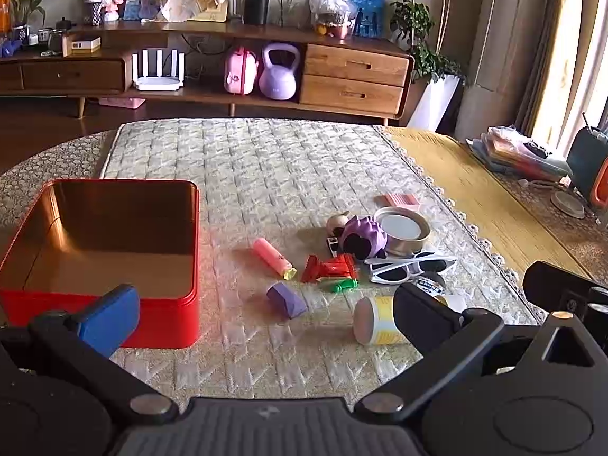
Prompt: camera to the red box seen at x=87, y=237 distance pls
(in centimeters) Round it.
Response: 43 centimeters

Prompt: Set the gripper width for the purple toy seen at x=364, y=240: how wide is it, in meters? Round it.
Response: 0.05 meters

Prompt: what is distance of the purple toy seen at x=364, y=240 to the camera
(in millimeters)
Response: 423 millimeters

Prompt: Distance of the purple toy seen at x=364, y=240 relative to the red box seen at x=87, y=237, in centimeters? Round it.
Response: 32 centimeters

